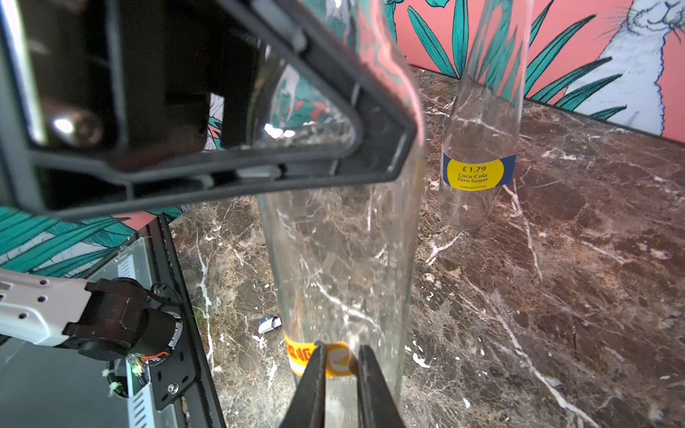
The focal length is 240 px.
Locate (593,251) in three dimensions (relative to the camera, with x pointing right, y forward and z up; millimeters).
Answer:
(320, 301, -37)

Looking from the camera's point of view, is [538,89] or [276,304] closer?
[276,304]

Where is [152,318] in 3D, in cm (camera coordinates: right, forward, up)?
(-28.6, 36.7, -14.0)

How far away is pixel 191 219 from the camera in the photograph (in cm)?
55.7

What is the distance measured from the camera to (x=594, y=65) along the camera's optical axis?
0.382 m

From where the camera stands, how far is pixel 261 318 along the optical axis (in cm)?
38.4

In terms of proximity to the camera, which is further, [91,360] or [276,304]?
[91,360]

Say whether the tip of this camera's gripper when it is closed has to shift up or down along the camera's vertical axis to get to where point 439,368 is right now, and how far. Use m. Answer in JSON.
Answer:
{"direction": "down", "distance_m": 0.115}

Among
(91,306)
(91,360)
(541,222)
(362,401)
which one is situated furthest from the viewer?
(91,360)

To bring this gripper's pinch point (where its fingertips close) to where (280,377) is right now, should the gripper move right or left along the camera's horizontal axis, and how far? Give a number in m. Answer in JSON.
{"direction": "left", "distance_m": 0.082}

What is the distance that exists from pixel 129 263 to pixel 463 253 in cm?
67.7

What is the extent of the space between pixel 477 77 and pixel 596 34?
33.7 cm

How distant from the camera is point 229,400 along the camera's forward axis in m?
0.336

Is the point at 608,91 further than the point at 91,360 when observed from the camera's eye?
No

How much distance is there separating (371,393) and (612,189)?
0.463 m

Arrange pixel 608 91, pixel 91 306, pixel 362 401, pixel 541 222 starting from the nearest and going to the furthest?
1. pixel 362 401
2. pixel 91 306
3. pixel 541 222
4. pixel 608 91

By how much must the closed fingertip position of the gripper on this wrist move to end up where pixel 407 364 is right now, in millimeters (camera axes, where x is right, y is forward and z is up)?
(84, 202, -116)

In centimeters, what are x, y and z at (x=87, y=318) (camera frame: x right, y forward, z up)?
(-30.6, 29.0, -11.1)

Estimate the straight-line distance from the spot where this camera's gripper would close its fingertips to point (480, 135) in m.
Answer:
0.237

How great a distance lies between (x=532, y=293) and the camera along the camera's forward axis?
0.297 metres

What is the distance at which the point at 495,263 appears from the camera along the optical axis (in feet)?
1.072

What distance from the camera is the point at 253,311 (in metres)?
0.394

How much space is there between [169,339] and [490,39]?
537 millimetres

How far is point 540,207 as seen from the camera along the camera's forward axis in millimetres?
347

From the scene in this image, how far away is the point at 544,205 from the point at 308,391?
41.9 cm

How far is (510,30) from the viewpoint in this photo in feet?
0.586
